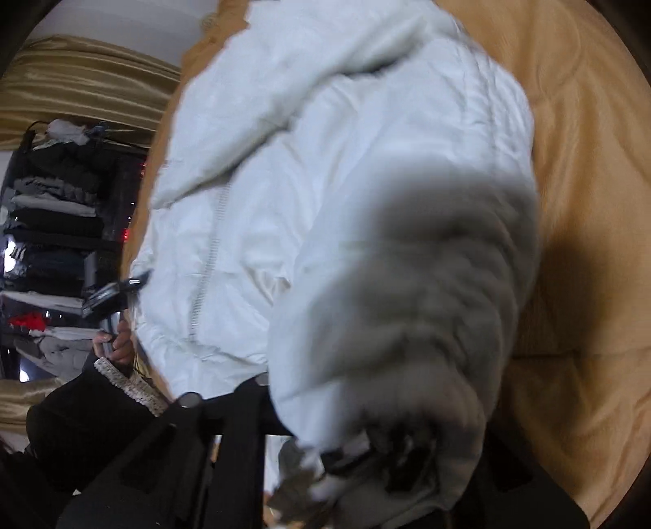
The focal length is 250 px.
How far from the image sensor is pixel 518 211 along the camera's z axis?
82 mm

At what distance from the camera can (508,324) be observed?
0.247 ft

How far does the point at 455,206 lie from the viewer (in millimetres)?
83

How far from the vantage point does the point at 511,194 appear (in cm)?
8.2

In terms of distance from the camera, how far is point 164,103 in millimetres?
1188

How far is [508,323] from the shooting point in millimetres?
75

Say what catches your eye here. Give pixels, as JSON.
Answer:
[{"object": "gold curtain", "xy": [81, 89]}, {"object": "orange bedspread", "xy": [589, 203]}]
